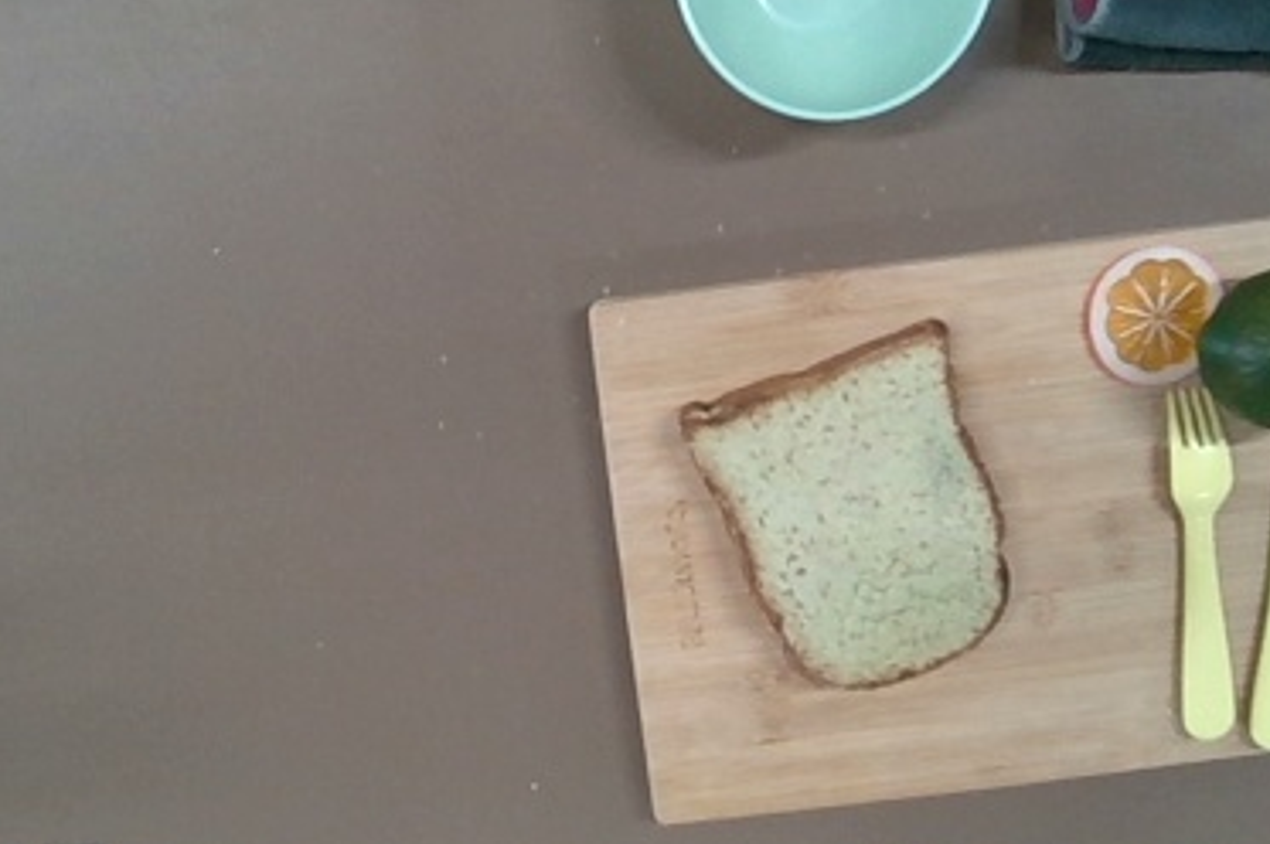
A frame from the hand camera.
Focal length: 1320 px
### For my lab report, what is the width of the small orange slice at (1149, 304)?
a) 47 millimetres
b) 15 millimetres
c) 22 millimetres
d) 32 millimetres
a

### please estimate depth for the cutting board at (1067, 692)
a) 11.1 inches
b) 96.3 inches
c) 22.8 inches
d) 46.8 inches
c

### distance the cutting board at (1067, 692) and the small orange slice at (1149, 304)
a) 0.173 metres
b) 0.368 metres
a

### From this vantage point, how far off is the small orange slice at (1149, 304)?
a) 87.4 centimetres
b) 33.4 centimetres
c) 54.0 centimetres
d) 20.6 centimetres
c

